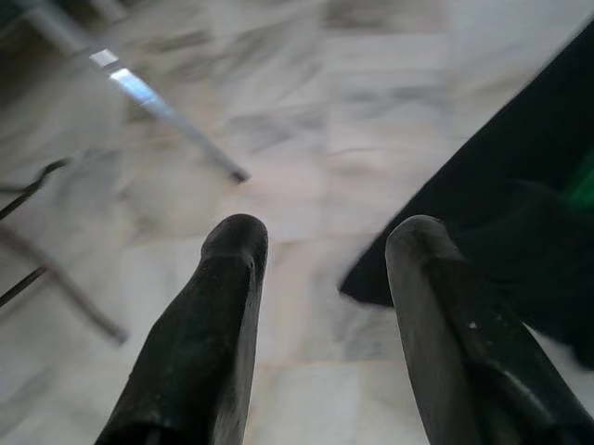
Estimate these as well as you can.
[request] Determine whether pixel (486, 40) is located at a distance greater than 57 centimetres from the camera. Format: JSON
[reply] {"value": true}
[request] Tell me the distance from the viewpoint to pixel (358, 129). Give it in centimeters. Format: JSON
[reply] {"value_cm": 86.7}
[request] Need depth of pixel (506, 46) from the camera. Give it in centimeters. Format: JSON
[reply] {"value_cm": 83.6}
